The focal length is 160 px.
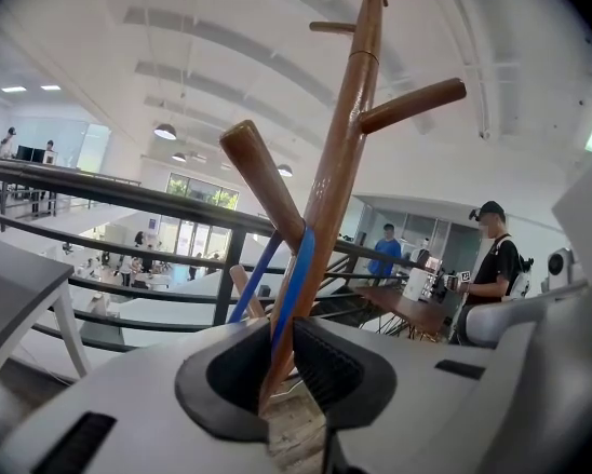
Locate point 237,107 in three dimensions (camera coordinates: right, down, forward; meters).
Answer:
(-1.350, -3.083, 3.145)

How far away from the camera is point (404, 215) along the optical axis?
4.348 meters

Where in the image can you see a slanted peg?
[260, 172]

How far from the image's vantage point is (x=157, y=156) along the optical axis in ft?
12.612

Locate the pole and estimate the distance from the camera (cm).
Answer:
(337, 146), 12.2 cm

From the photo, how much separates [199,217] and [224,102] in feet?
13.496

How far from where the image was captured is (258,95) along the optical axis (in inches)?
112.72

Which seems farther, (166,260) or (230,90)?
(230,90)

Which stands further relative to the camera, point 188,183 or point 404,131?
point 188,183

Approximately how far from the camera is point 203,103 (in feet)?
9.702

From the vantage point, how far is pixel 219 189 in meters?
5.298

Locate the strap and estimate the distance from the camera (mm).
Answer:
[295, 278], 112 mm

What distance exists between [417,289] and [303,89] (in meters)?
3.612

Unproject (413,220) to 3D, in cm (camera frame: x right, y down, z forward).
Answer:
(333.7, -46.2, 415.3)

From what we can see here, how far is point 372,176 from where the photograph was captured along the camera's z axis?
350.1cm

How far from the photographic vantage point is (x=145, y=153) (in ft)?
11.823

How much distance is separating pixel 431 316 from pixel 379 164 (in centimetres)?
339.4

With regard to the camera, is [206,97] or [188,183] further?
[188,183]

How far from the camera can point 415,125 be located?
233.0 cm

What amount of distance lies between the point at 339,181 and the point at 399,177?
3.845 metres
